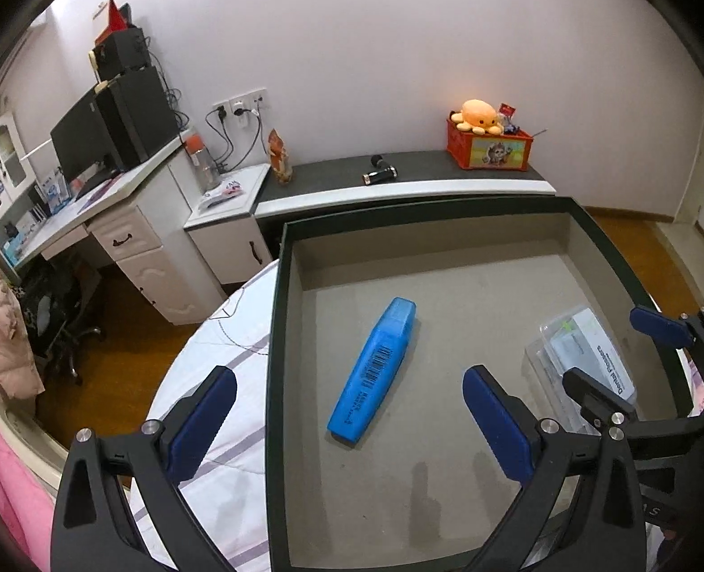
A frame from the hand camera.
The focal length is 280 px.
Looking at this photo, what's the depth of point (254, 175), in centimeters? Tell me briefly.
The camera is separated from point (254, 175) by 105.0 cm.
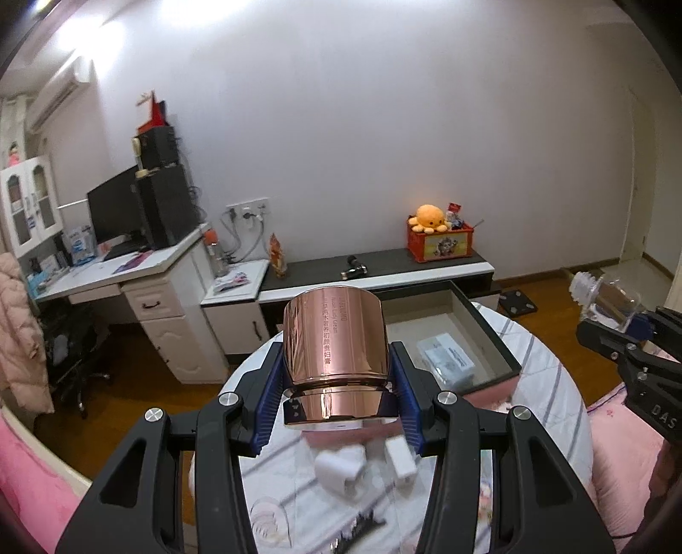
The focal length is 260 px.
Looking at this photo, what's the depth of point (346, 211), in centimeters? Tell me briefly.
The camera is separated from point (346, 211) by 138.4 cm.
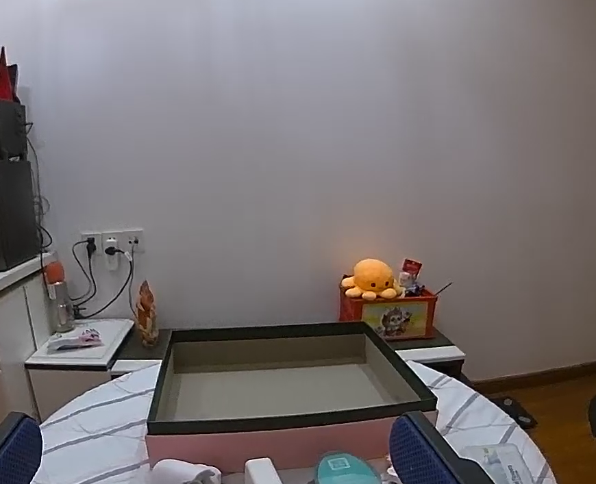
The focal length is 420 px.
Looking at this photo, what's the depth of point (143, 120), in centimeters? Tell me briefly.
The camera is separated from point (143, 120) by 144.3 cm.
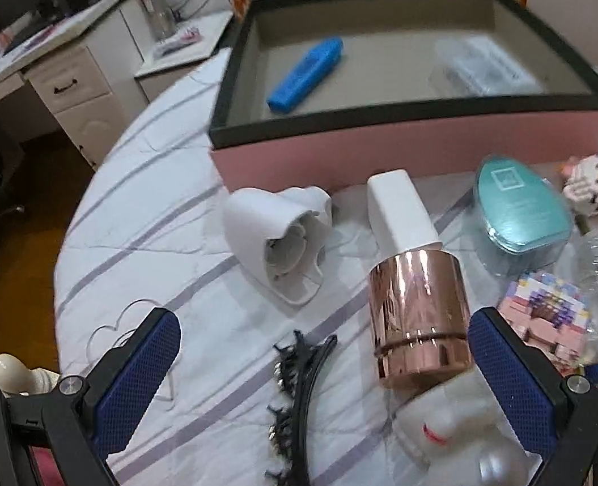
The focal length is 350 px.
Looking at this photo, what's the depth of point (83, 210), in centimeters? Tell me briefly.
The camera is separated from point (83, 210) by 26.2 cm.
